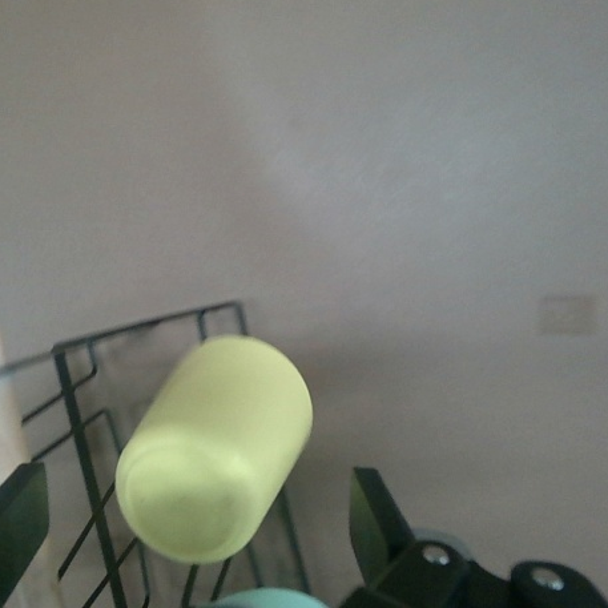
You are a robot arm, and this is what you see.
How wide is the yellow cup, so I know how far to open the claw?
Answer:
about 5.6 centimeters
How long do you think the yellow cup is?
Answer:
about 9.2 centimeters
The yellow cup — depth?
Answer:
about 17.0 centimeters
